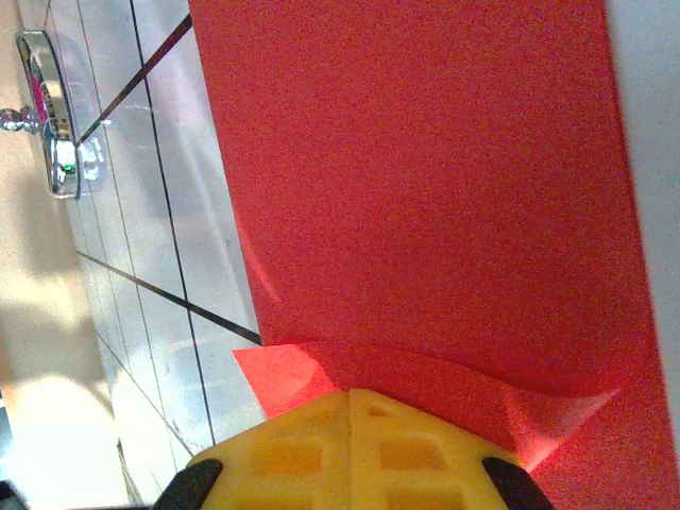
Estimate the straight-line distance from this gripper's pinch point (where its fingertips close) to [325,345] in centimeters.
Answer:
1.6

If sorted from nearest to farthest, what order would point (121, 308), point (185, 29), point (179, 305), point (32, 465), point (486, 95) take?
point (486, 95) < point (185, 29) < point (179, 305) < point (121, 308) < point (32, 465)

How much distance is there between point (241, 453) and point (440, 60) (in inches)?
2.65

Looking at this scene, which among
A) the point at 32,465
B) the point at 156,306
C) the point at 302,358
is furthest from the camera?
the point at 32,465

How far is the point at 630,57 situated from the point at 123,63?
0.21 meters

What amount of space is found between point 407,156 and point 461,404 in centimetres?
4.3

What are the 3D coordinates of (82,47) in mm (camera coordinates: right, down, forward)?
(-158, -130, 255)

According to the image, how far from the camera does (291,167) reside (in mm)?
97

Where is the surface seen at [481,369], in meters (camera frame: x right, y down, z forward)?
(0.023, 0.018, 0.067)

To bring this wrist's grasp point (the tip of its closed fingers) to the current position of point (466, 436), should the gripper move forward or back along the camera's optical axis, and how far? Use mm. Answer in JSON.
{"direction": "back", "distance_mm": 24}

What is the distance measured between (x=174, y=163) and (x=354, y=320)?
0.11 metres

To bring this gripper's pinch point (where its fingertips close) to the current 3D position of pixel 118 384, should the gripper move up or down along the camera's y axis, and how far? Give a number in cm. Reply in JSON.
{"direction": "down", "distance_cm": 10.1}

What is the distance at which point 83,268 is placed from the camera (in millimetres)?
489

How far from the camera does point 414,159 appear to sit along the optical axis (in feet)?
0.23

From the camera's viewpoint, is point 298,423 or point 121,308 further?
point 121,308

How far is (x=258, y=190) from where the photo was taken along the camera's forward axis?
110 millimetres

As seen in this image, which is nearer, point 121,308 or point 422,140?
point 422,140

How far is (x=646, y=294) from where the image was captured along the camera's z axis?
48 mm

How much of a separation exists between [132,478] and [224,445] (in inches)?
23.46

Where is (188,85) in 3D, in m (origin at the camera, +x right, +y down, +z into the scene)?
(-0.050, -0.058, 0.138)

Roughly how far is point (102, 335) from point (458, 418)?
1.638 ft

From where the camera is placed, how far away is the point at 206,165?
0.14 meters

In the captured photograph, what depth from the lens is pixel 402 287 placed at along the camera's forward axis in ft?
0.26

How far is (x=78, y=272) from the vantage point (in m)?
0.57

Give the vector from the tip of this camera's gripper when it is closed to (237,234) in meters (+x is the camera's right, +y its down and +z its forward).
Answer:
(-0.034, -0.042, 0.039)

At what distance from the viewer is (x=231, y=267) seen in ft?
0.46

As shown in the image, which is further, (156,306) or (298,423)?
(156,306)
